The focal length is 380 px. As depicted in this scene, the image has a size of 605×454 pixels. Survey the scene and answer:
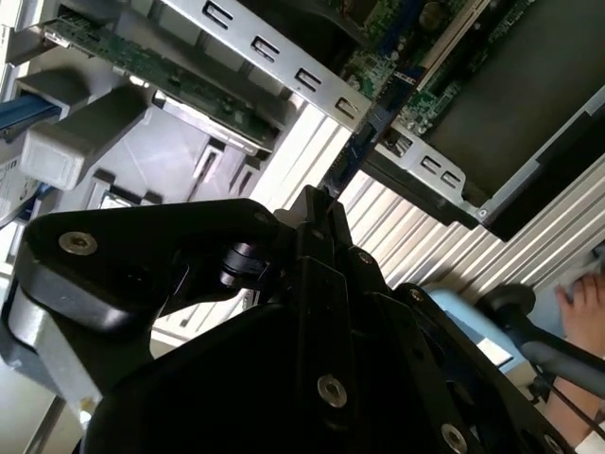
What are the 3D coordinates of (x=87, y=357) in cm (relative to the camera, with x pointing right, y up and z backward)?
(-3.6, -2.2, -6.3)

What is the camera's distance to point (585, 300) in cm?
80.7

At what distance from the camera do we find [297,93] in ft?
0.544

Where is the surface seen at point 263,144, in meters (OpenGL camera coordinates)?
(-0.028, 0.060, -0.275)

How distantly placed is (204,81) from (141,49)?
5.0 cm

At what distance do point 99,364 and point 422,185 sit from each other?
19.1 cm

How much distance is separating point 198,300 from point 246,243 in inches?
0.76

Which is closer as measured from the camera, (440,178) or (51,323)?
(51,323)

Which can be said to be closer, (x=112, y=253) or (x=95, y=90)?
(x=112, y=253)

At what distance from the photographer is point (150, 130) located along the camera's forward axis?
1.080ft

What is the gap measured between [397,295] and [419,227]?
1.026ft

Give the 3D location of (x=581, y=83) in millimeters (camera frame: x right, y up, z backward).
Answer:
(171, 87, -226)

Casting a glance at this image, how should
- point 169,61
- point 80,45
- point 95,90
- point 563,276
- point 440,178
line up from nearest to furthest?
point 440,178, point 80,45, point 169,61, point 95,90, point 563,276

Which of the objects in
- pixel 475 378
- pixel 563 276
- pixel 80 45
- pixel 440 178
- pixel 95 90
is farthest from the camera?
pixel 563 276

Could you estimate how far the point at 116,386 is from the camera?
58 millimetres

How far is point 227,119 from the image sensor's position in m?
0.267

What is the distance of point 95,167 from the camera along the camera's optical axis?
34.3 centimetres

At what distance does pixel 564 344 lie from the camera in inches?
16.94

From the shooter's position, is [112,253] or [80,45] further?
[80,45]

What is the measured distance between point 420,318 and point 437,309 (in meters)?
0.010

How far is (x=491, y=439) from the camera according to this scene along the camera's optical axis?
83mm

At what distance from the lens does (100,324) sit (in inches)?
2.61

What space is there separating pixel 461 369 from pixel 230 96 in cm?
27.1
